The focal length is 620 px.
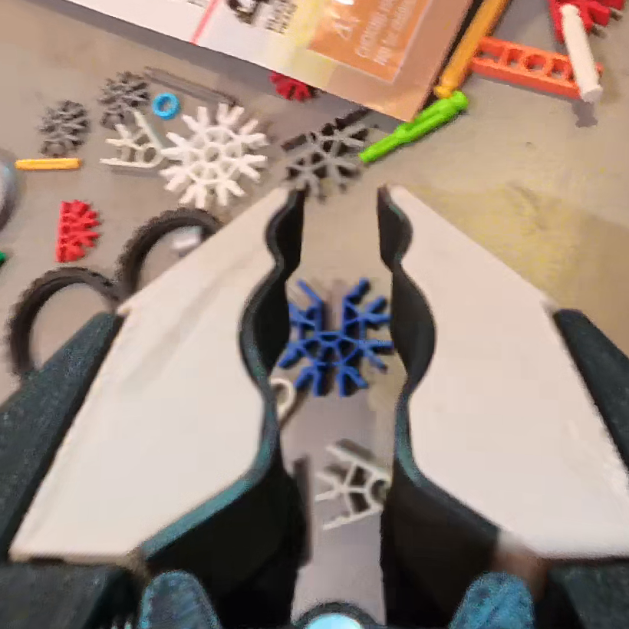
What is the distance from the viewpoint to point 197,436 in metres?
0.08

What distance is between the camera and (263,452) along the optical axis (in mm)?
75

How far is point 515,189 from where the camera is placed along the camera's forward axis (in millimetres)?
179

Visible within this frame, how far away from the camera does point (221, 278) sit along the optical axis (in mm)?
103

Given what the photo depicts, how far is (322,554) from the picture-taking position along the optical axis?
0.18 meters

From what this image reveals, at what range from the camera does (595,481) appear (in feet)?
0.23

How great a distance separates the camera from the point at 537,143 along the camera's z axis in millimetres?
179

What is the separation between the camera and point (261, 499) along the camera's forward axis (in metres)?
0.07

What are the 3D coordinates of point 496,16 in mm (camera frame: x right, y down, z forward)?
(60, -97, 189)

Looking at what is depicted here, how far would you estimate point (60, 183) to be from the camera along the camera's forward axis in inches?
9.00
